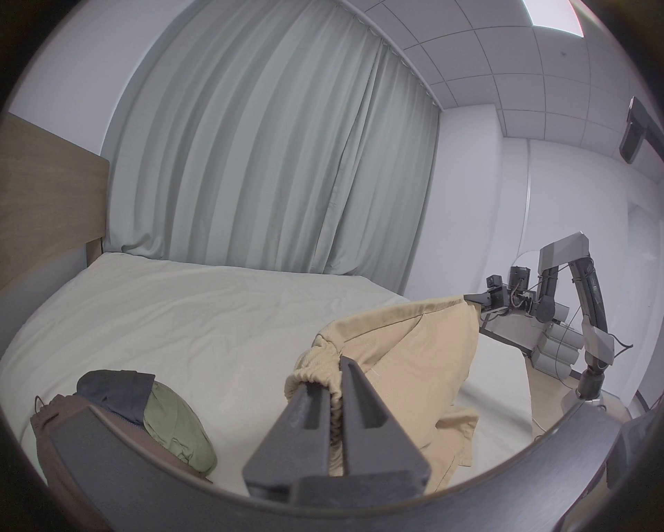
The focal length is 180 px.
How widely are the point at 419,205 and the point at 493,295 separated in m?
1.910

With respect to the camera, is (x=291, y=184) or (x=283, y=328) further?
(x=291, y=184)

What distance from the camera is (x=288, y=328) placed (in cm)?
56.6

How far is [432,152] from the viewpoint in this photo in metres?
1.876

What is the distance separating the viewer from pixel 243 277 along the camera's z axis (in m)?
0.899

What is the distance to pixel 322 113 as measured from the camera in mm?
1049

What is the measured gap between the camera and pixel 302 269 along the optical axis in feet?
4.617

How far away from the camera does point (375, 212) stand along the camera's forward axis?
5.212 ft

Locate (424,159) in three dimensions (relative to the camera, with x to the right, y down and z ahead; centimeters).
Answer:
(111.5, -128.0, 181.6)

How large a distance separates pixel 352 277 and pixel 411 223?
3.321ft

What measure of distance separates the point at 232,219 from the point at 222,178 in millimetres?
244

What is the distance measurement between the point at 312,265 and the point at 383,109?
5.189 ft

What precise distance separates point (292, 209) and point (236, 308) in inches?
31.70

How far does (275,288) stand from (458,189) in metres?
2.273

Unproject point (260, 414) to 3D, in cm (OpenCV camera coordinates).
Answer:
(-12.8, 26.7, 25.4)

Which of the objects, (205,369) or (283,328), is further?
(283,328)

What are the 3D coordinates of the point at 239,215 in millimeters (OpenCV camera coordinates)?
(-565, -310, 1003)

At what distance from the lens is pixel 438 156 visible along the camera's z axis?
191.7cm

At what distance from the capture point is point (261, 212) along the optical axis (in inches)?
41.76

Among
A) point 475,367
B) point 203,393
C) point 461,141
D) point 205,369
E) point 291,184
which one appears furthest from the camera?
point 461,141

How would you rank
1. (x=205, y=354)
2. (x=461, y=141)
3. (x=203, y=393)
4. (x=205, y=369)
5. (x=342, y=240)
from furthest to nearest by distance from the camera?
1. (x=461, y=141)
2. (x=342, y=240)
3. (x=205, y=354)
4. (x=205, y=369)
5. (x=203, y=393)

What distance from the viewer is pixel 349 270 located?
160.4 centimetres

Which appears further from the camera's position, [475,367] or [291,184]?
[291,184]
